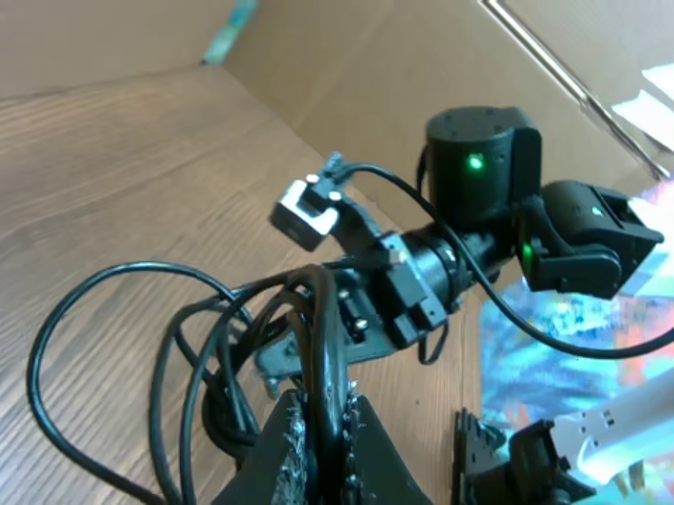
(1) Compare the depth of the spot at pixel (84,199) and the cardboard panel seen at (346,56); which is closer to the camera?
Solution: The spot at pixel (84,199).
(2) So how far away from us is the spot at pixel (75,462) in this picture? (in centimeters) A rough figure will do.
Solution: Roughly 35 cm.
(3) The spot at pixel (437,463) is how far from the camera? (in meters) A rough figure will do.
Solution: Roughly 0.62 m.
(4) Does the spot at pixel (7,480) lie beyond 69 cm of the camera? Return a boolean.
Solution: False
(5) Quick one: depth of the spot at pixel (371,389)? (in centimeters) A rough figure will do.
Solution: Roughly 63 cm.
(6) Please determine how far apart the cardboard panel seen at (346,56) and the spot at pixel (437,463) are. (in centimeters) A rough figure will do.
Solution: Roughly 75 cm.
